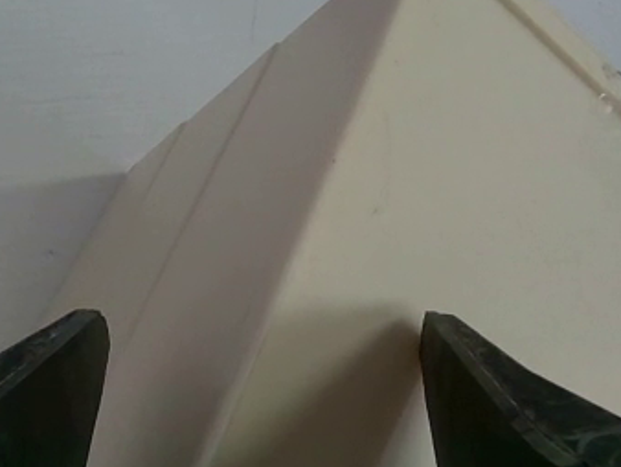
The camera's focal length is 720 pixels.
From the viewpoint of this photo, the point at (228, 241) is 16.5 cm away.
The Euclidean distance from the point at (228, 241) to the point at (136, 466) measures 5.4 cm.
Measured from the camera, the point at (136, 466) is 13.5 cm away.
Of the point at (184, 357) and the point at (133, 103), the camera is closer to the point at (184, 357).
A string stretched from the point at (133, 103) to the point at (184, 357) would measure 26.7 cm.
